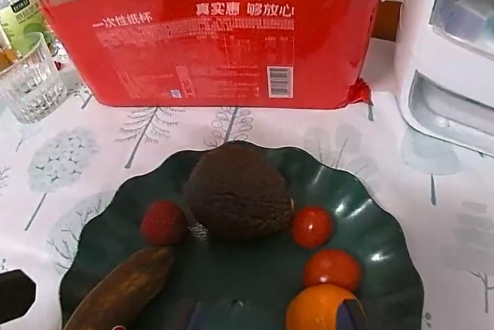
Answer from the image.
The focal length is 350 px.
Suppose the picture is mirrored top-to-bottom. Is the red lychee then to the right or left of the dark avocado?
Left.

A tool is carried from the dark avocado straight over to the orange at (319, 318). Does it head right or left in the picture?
Right.

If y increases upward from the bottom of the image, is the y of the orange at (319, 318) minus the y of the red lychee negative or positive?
Negative.

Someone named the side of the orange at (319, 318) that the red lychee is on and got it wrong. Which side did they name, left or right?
Right.

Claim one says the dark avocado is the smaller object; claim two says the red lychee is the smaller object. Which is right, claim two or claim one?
Claim two.

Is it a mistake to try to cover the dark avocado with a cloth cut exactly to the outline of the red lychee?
Yes.

